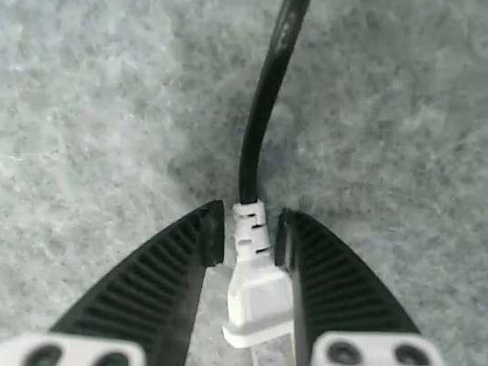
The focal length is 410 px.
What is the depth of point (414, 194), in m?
0.11
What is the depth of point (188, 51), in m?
0.11
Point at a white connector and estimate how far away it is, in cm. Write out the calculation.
Position in the image: (260, 294)
Edges: (257, 201), (257, 343)
Size in pixels = 343 − 201 = 142 px
Physical size ≈ 4.0 cm
Depth = focal length × physical size ÷ size in pixels = 410 × 4.0 ÷ 142 = 11.5 cm
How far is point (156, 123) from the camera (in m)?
0.12
